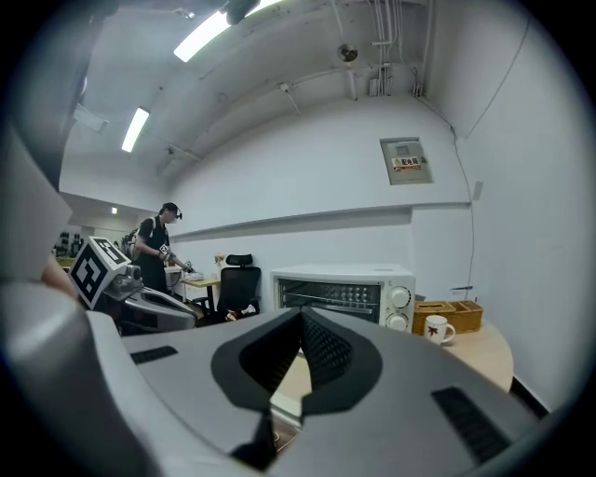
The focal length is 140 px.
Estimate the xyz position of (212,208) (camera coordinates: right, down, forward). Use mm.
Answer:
(-1462, -492, 2115)

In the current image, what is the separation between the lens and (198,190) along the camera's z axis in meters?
2.37

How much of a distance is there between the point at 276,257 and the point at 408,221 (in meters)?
1.53

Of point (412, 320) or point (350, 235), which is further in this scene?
point (350, 235)

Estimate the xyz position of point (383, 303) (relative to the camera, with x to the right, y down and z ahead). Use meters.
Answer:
(0.202, 0.159, 0.293)

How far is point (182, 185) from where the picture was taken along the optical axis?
274.4cm

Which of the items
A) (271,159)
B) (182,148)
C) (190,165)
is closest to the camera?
(271,159)

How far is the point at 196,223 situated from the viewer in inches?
89.95

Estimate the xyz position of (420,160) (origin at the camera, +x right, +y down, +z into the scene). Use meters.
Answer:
(1.232, -0.785, 1.065)

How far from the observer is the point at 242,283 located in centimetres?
164.3

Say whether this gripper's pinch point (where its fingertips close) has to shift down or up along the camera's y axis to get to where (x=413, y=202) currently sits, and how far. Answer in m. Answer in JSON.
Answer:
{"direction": "up", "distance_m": 0.378}

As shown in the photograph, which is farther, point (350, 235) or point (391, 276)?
point (350, 235)

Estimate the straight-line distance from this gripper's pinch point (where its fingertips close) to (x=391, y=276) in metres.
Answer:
0.29

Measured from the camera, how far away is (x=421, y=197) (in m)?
1.05

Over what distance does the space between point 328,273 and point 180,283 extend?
3.87 m

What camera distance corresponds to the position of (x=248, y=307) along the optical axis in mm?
1466

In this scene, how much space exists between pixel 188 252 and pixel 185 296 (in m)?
1.06

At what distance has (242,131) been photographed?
201.6 cm

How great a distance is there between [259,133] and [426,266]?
9.133 ft

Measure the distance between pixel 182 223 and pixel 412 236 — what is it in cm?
388.2

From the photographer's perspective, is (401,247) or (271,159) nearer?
(401,247)

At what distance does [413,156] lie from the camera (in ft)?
3.58

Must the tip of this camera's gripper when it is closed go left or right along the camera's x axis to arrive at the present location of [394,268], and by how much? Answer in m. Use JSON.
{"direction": "right", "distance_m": 0.289}

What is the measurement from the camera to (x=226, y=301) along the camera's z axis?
1.52 meters

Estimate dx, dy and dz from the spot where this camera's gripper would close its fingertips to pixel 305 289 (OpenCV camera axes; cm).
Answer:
(3.2, 16.4, 46.0)

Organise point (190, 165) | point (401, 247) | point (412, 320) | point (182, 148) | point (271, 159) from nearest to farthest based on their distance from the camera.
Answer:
point (412, 320) < point (401, 247) < point (271, 159) < point (182, 148) < point (190, 165)

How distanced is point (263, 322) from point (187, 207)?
345.5cm
